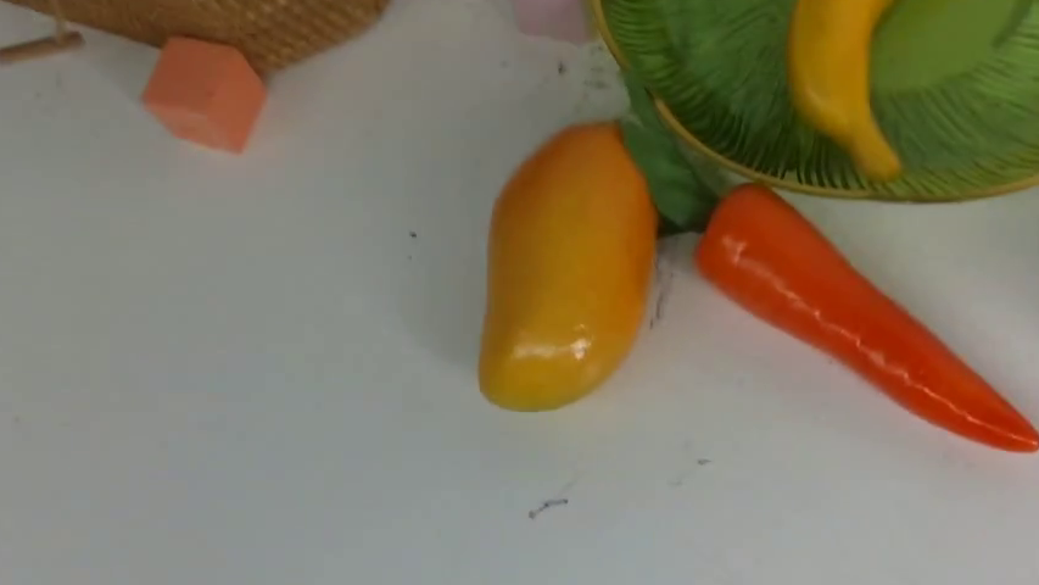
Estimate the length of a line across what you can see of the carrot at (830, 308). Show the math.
True span ~ 13.6 cm
Edge pixels: (713, 214), (1009, 450)
Span in pixels = sqrt((1009 - 713)**2 + (450 - 214)**2) = 379 px
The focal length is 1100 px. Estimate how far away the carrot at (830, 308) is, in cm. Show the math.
Depth = focal length * true span / span in pixels = 1100 * 13.6 / 379 = 39.5 cm
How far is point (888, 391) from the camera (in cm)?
40.7
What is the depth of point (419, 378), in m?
0.47
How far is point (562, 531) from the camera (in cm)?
43.5
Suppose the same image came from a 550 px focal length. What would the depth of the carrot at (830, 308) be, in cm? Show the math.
Depth = focal length * true span / span in pixels = 550 * 13.6 / 379 = 19.7 cm
